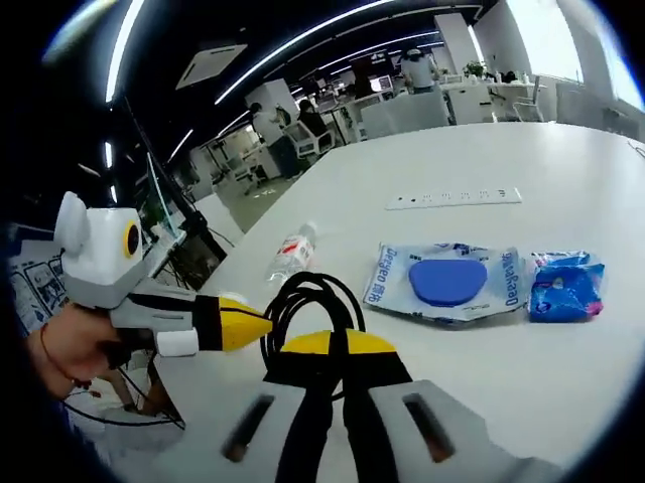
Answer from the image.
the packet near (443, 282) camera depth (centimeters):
24.5
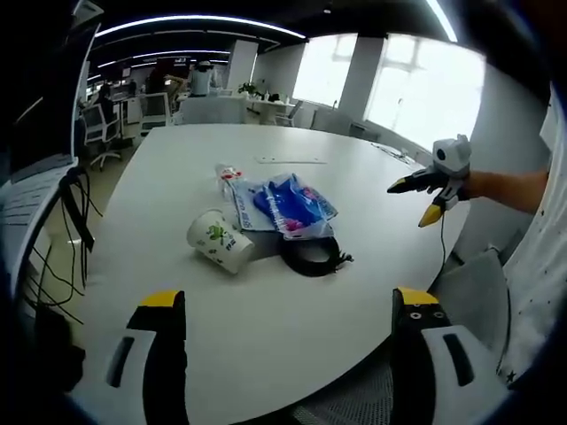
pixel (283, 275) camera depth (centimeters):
27.3
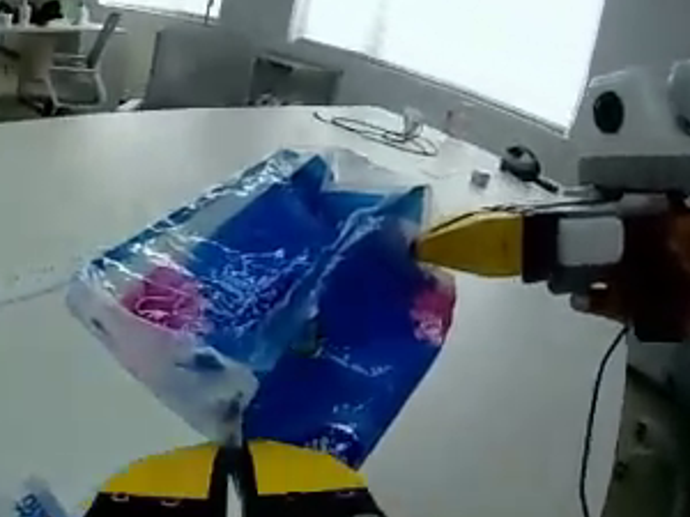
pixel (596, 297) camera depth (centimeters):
25.4
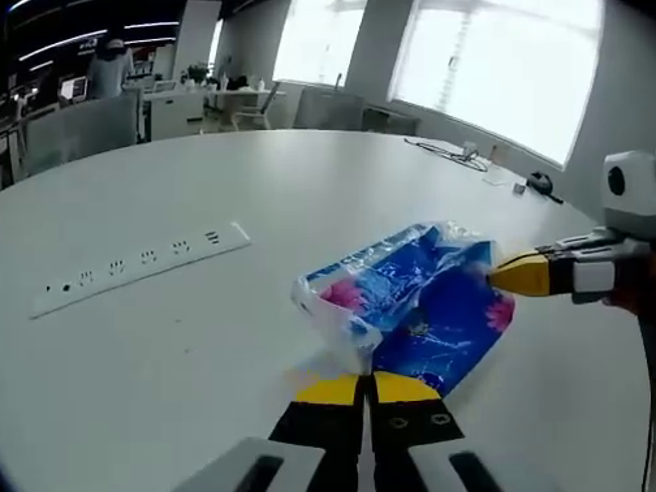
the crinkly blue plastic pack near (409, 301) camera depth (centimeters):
14.2
